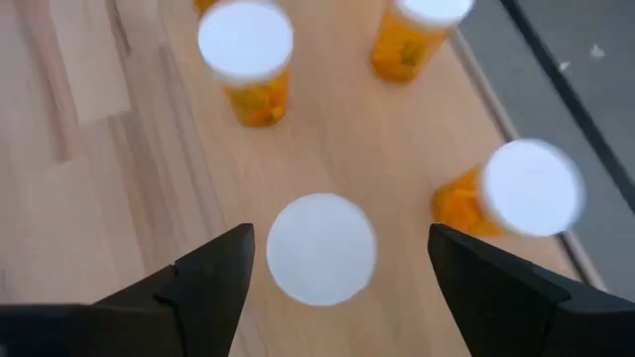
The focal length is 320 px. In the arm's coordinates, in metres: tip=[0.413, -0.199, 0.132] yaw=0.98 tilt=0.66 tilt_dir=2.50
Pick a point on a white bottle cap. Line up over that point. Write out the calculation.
White bottle cap: at (245, 30)
Spot straight below the gripper: (338, 243)
Offset right in the picture ≈ -0.045 m
Offset up in the picture ≈ 0.101 m
Picture right, in the arm's axes = (cos(yaw), sin(yaw)) = (cos(0.98), sin(0.98)) = (0.557, 0.830)
Picture up, in the arm's axes = (-sin(yaw), cos(yaw)) = (-0.830, 0.557)
Move = offset right × picture right + offset up × picture up = -0.045 × (0.557, 0.830) + 0.101 × (-0.830, 0.557) = (-0.109, 0.019) m
New position = tip + move = (0.413, -0.199) + (-0.109, 0.019) = (0.304, -0.180) m
Length of the move = √((-0.109)² + 0.019²) = 0.111 m
Lined up before the move (within 0.02 m)? 0.111 ≥ 0.02, so no
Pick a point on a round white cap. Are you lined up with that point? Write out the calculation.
Round white cap: at (435, 16)
Spot straight below the gripper: (338, 243)
Offset right in the picture ≈ 0.052 m
Offset up in the picture ≈ 0.117 m
Picture right, in the arm's axes = (cos(yaw), sin(yaw)) = (cos(0.98), sin(0.98)) = (0.557, 0.830)
Picture up, in the arm's axes = (-sin(yaw), cos(yaw)) = (-0.830, 0.557)
Move = offset right × picture right + offset up × picture up = 0.052 × (0.557, 0.830) + 0.117 × (-0.830, 0.557) = (-0.068, 0.108) m
New position = tip + move = (0.413, -0.199) + (-0.068, 0.108) = (0.345, -0.091) m
Length of the move = √((-0.068)² + 0.108²) = 0.128 m
Lined up (within 0.02 m)? 0.128 ≥ 0.02, so no
